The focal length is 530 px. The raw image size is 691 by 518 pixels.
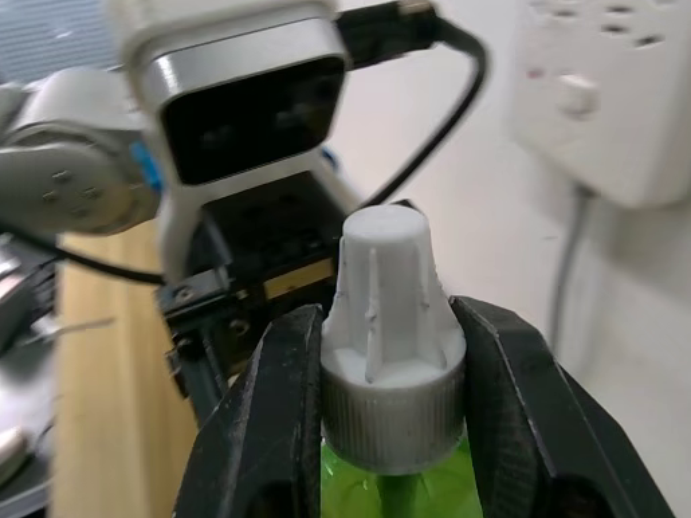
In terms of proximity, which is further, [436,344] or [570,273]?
[570,273]

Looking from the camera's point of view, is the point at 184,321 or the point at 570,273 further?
the point at 570,273

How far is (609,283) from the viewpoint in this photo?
0.255 meters

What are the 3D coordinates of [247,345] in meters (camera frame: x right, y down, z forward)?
(-0.027, 0.024, 0.144)

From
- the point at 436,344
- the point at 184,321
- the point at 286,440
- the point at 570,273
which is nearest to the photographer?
the point at 286,440

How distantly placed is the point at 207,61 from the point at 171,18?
1.0 centimetres

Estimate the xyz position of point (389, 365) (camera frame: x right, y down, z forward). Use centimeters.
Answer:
(0.7, 1.7, 8.3)

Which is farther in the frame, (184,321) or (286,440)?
(184,321)

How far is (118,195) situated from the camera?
0.675ft

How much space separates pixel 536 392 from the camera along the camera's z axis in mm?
67

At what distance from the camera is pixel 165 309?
139mm

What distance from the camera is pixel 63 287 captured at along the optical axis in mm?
488

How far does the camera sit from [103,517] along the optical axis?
1.000 ft

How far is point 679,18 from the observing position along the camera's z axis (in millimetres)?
154

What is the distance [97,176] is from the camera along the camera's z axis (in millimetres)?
198

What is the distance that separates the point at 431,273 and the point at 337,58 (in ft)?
0.203

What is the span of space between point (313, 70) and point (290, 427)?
3.24 inches

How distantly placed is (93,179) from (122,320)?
0.272 m

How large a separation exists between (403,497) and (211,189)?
0.098 m

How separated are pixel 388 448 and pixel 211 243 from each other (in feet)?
0.315

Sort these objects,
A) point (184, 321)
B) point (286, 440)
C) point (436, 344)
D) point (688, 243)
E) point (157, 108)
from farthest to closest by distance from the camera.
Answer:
1. point (688, 243)
2. point (184, 321)
3. point (157, 108)
4. point (436, 344)
5. point (286, 440)

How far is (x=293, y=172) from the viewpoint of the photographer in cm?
15.7

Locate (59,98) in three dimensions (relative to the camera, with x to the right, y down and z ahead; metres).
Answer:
(-0.108, -0.060, 0.195)
